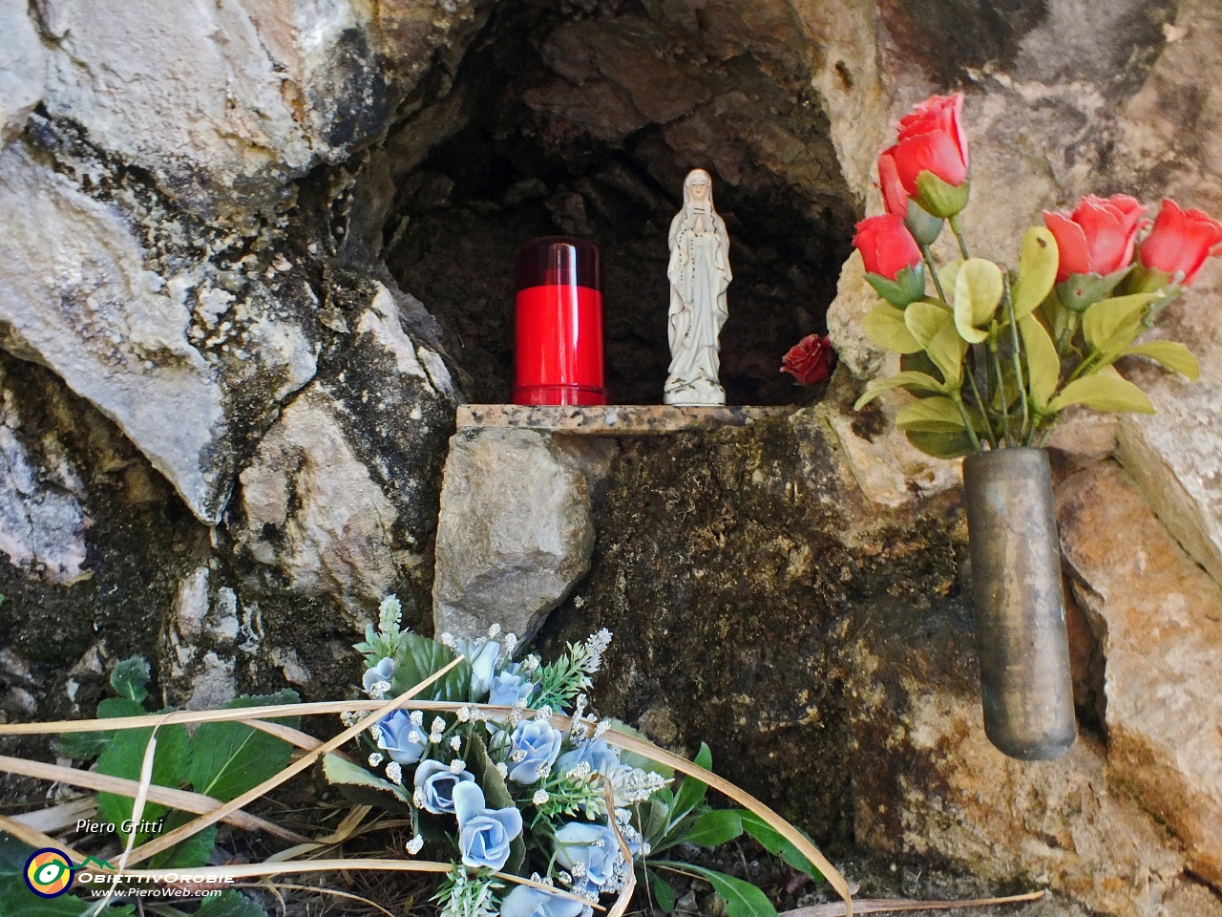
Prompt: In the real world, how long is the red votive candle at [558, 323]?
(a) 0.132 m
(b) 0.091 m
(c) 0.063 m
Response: (a)

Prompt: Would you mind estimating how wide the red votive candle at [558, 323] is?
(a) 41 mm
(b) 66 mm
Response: (b)

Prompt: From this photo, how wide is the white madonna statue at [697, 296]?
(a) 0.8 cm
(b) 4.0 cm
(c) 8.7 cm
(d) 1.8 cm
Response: (b)

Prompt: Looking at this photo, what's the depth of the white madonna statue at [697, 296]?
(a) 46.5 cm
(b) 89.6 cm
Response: (b)

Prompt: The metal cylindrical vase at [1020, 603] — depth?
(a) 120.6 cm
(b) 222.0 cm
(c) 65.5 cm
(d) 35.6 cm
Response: (c)

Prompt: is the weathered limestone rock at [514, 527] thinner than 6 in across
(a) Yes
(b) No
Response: (a)

